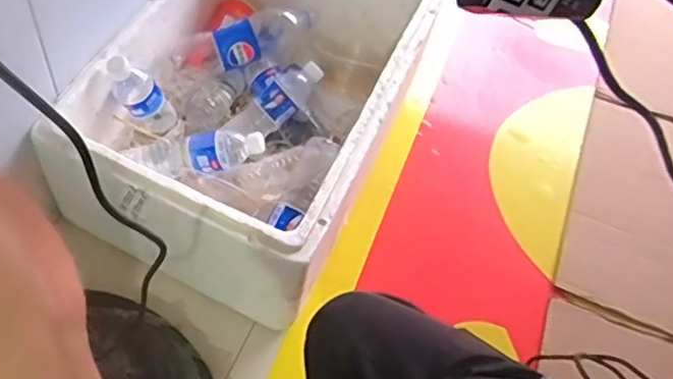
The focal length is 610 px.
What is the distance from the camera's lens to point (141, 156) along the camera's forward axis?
1.001 m

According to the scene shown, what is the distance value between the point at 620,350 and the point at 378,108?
1.595 feet

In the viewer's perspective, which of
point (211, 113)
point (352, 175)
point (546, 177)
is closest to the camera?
point (352, 175)

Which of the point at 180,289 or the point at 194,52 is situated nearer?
the point at 180,289

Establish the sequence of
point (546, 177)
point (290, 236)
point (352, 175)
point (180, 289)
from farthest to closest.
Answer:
point (546, 177)
point (180, 289)
point (352, 175)
point (290, 236)

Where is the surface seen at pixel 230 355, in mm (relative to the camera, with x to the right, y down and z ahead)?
(-156, 238, 891)

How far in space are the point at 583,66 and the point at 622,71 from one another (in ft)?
0.217

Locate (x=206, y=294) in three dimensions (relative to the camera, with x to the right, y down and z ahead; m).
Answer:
(-0.199, 0.159, 0.919)

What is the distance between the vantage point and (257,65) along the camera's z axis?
107.5 centimetres

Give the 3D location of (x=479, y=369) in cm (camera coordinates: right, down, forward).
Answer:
(12.5, 16.7, 64.0)

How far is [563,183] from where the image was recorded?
3.716 ft

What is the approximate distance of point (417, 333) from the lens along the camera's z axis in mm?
666

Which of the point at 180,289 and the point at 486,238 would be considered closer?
the point at 180,289

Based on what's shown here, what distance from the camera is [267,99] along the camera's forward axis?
3.229ft

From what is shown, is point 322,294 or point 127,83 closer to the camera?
point 127,83

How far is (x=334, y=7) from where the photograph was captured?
1107 millimetres

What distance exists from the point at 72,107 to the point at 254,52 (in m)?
0.337

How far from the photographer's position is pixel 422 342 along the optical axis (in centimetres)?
65.8

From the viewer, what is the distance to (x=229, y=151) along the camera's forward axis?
950 mm

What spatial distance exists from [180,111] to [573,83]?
73.2 cm

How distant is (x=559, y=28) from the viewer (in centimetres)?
124.8

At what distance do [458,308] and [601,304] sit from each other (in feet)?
0.640

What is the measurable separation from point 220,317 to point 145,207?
9.43 inches
